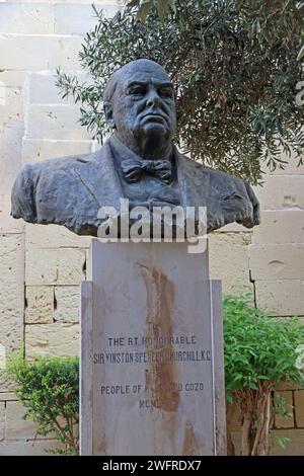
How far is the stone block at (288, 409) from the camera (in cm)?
530.1
